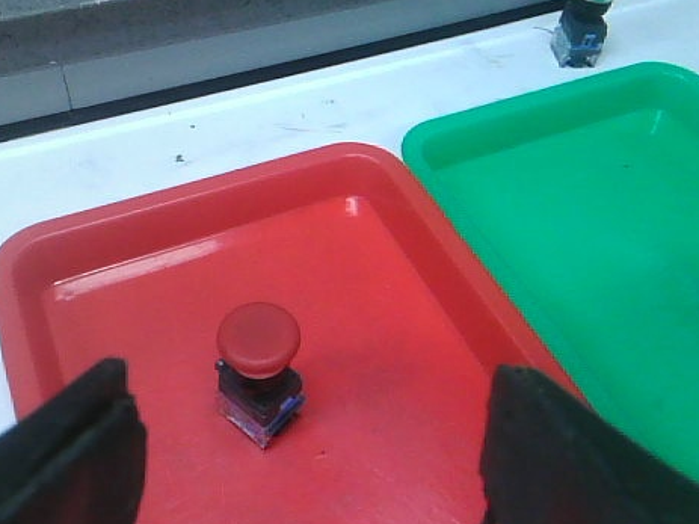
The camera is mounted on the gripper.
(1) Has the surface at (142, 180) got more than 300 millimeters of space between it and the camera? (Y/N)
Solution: Y.
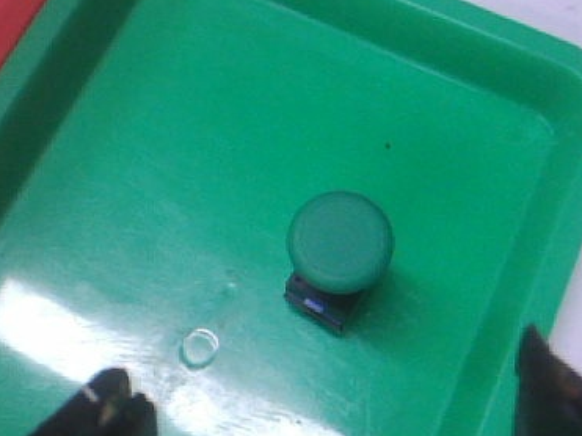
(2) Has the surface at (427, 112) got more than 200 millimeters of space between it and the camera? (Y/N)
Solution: Y.
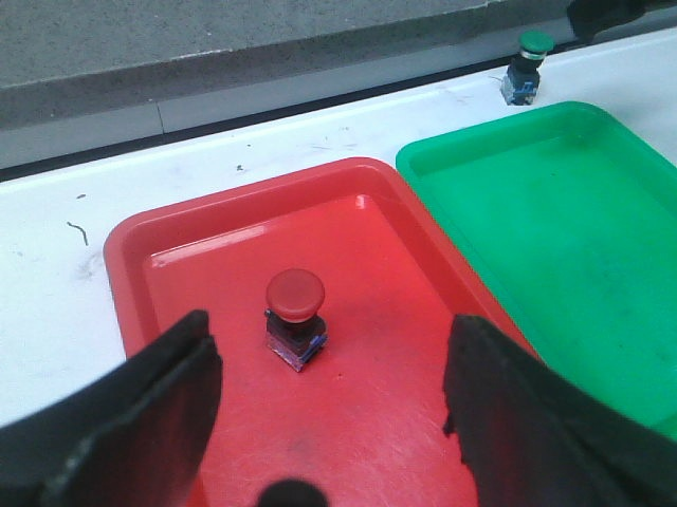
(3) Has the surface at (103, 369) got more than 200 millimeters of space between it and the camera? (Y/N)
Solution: Y.
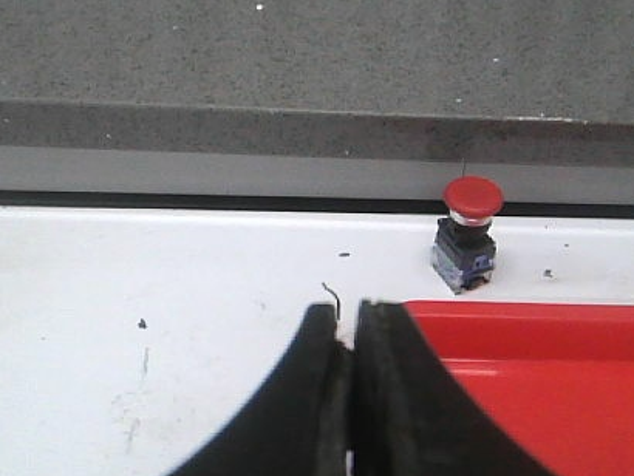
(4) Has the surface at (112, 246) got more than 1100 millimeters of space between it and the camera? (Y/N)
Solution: N.
